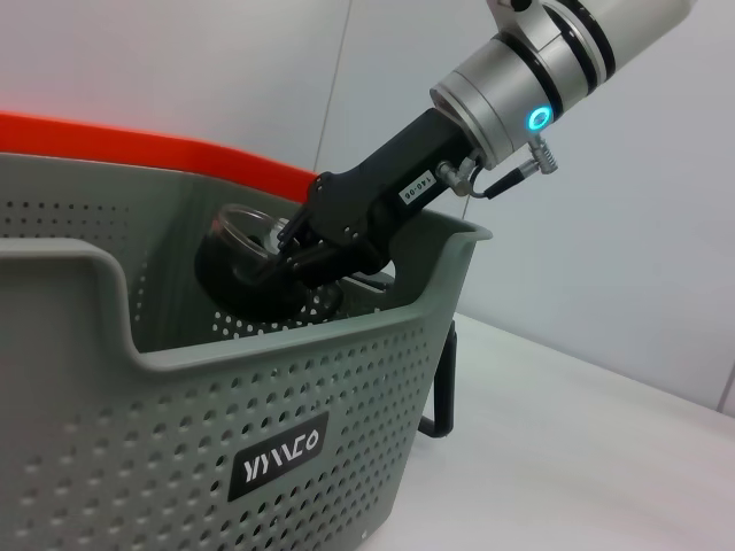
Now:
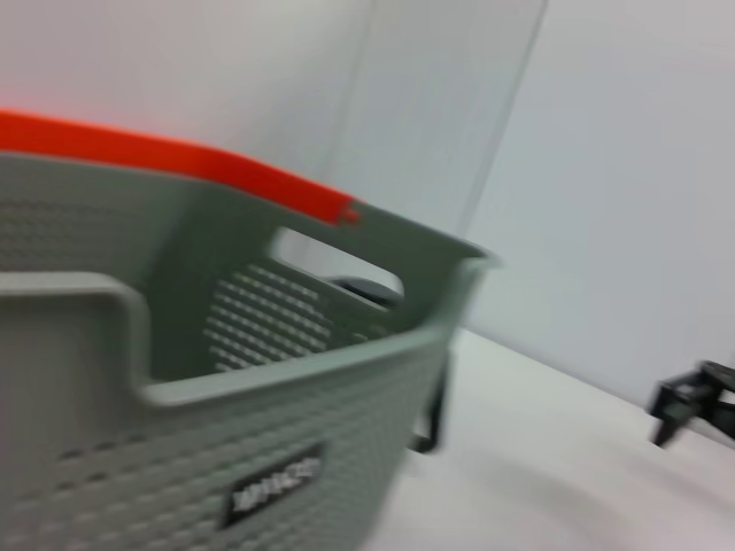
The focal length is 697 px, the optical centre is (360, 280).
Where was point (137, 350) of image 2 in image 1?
[129, 314]
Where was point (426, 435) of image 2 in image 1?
[432, 418]
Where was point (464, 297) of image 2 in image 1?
[458, 269]
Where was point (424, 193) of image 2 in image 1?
hidden
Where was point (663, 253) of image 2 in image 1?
[662, 228]
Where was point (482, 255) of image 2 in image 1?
[473, 229]
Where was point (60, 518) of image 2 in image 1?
[66, 485]
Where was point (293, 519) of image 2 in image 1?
[301, 492]
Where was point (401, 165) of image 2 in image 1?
hidden
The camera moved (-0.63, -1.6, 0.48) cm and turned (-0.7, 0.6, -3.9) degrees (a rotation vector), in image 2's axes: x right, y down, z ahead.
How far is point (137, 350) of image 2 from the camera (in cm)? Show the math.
In image 1: (129, 314)
Lens distortion: small
Without the rotation = (129, 314) rotated by (0.7, -0.6, 3.9) degrees = (119, 289)
Parallax in y = 289 - 350 = -61 px
Pixels from centre = 289 - 280 = 9 px
Depth = (focal length * move down - pixels from centre * move ahead) / parallax = (697 * (-1.6) - 9 * 0.48) / (-61) = (-1115.2 - 4.32) / (-61) = -1119.52 / (-61) = 18.4 cm
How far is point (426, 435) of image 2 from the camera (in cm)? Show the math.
In image 1: (432, 418)
Lens distortion: small
Without the rotation = (432, 418) rotated by (0.7, -0.6, 3.9) degrees = (415, 413)
Parallax in y = 413 - 435 = -22 px
Pixels from centre = 413 - 280 = 133 px
Depth = (focal length * move down - pixels from centre * move ahead) / parallax = (697 * (-1.6) - 133 * 0.48) / (-22) = (-1115.2 - 63.84) / (-22) = -1179.04 / (-22) = 53.6 cm
